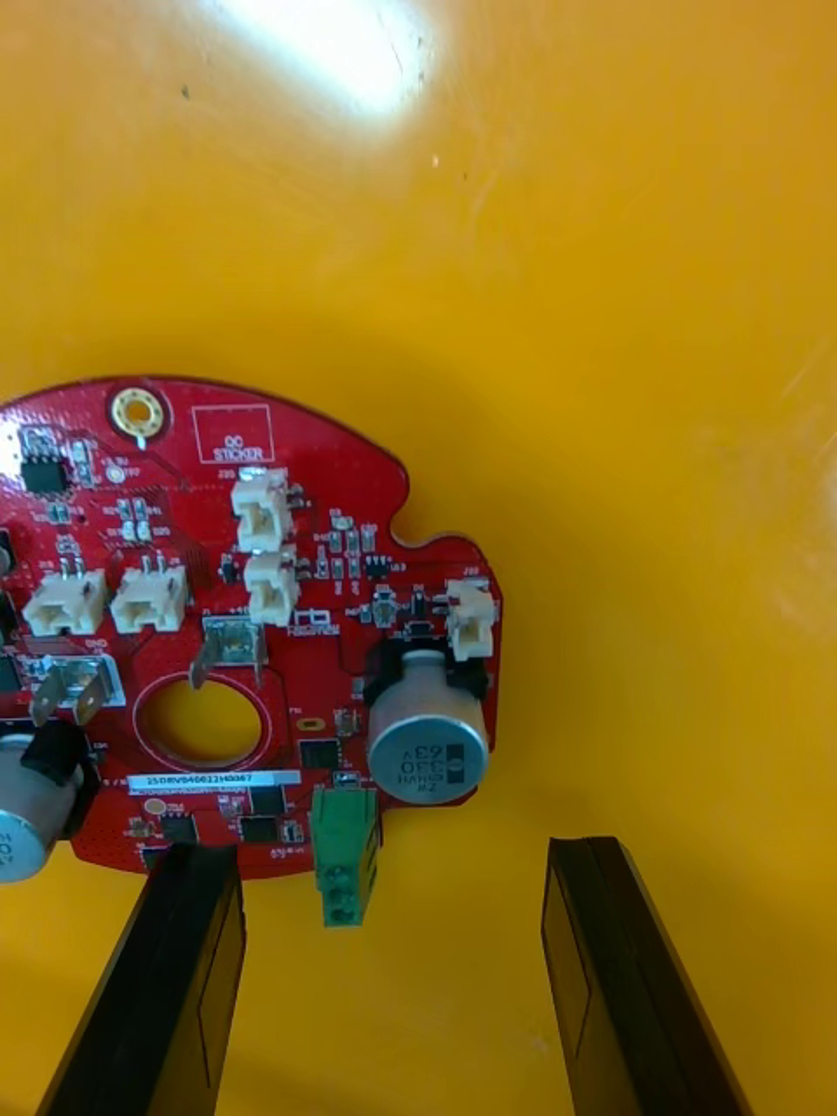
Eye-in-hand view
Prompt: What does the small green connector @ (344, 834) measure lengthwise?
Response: 0.8 inches.

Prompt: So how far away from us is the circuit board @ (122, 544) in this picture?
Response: 3.6 inches.

